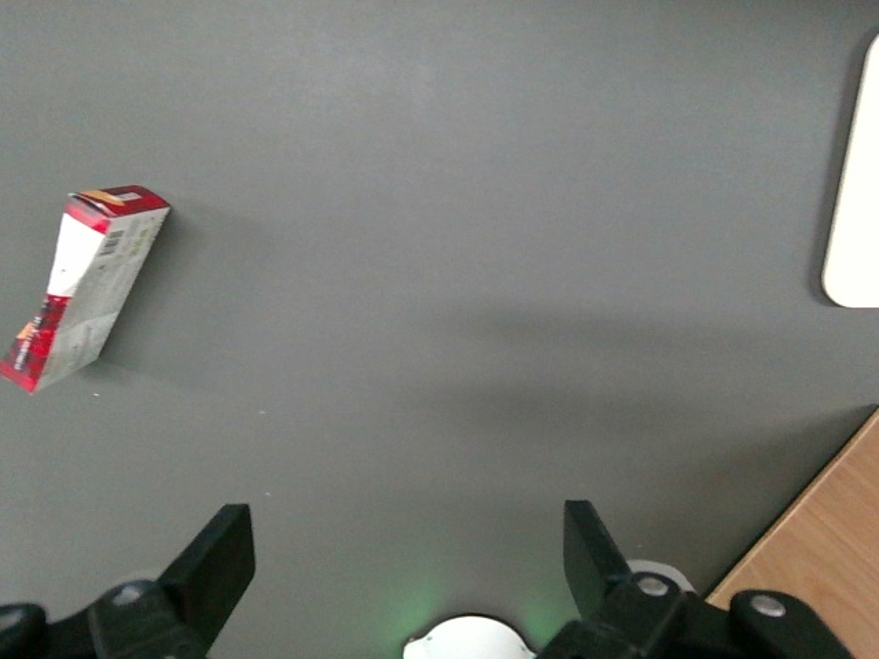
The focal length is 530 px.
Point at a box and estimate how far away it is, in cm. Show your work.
Position in the image: (111, 225)
Edge pixels: (28, 390), (127, 186)
Apparent span = sqrt((127 - 28)^2 + (390 - 186)^2) = 227 px
Physical span: about 22.3 cm
Depth = focal length * physical span / apparent span = 530 * 22.3 / 227 = 52.1 cm
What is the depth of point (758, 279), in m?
0.55
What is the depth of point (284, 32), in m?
0.51
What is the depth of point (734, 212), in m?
0.53
